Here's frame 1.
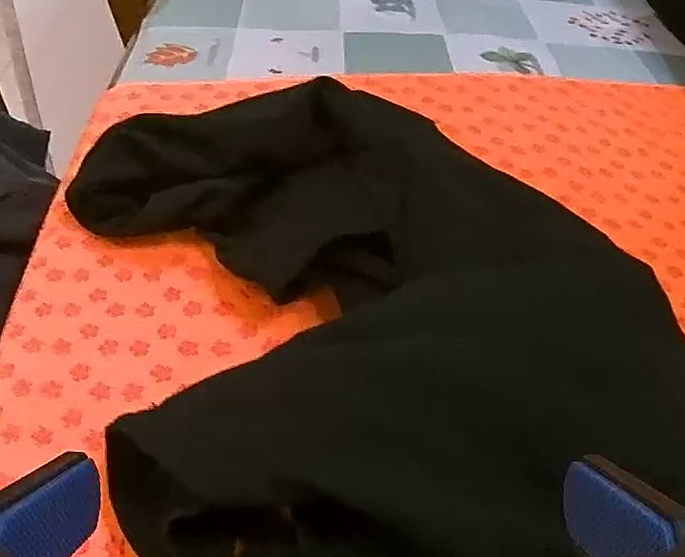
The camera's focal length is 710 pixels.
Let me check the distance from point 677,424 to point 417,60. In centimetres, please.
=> ~40.9 cm
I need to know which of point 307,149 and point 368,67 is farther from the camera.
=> Point 368,67.
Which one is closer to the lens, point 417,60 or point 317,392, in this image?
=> I'd say point 317,392.
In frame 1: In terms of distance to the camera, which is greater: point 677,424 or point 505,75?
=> Point 505,75 is farther.
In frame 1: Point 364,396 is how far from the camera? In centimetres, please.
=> The depth is 29.6 cm.
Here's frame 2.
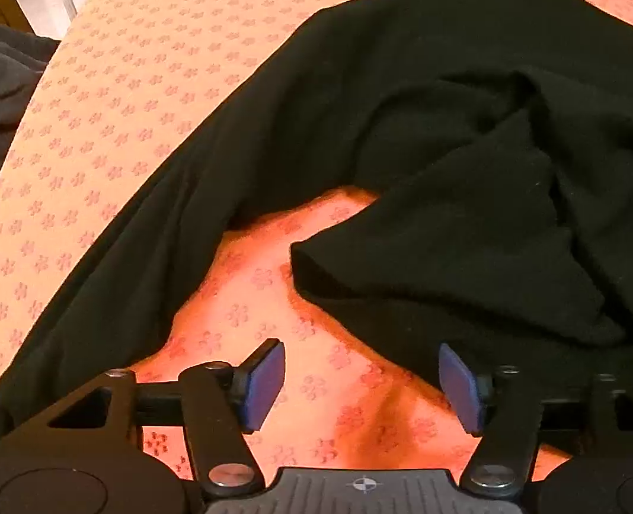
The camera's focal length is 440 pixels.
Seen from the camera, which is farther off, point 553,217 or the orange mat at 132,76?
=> That would be the orange mat at 132,76.
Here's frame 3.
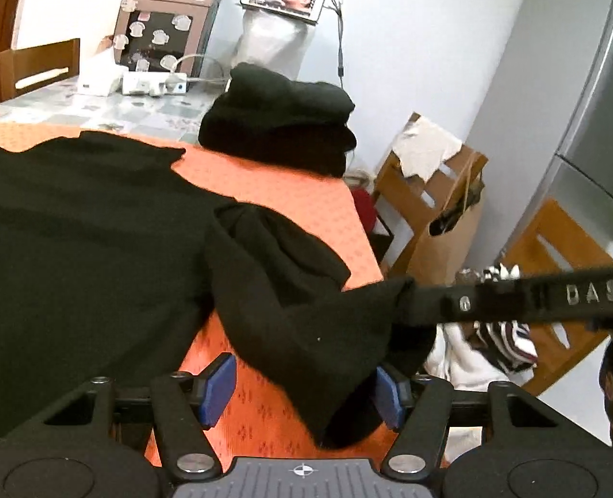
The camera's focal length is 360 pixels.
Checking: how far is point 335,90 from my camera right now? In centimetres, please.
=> It's about 58.7 cm away.
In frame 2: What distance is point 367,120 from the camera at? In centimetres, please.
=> 23.8 cm or so.
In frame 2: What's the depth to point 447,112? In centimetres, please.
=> That's 24.5 cm.
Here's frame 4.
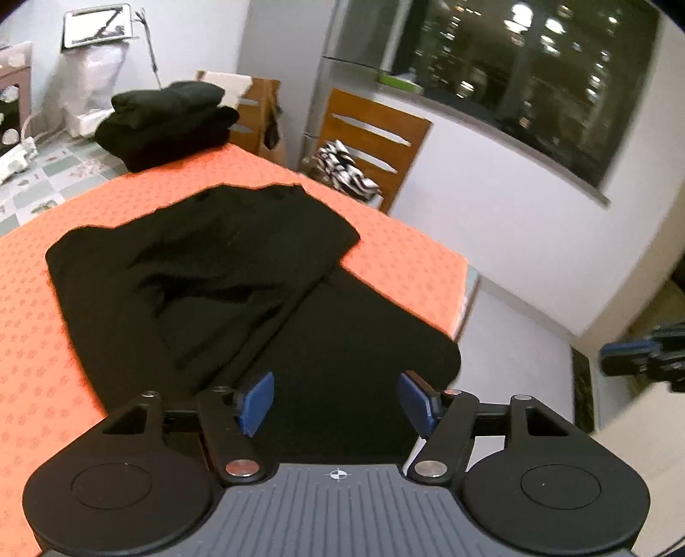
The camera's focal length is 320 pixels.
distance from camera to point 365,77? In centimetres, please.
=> Looks like 141.0 cm.
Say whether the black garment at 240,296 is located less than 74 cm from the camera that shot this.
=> Yes.
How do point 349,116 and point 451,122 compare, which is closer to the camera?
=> point 349,116
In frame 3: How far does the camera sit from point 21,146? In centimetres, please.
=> Point 21,146 sits about 40.9 cm away.
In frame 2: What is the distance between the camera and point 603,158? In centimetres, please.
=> That's 18.9 cm.
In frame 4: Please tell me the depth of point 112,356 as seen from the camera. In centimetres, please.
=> It's 21.7 cm away.
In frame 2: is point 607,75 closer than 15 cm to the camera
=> No.
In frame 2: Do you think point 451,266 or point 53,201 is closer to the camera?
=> Going with point 451,266.
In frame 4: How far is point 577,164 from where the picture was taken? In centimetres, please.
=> Somewhere near 131.5 cm.
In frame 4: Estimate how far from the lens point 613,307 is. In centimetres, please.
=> Approximately 150.2 cm.
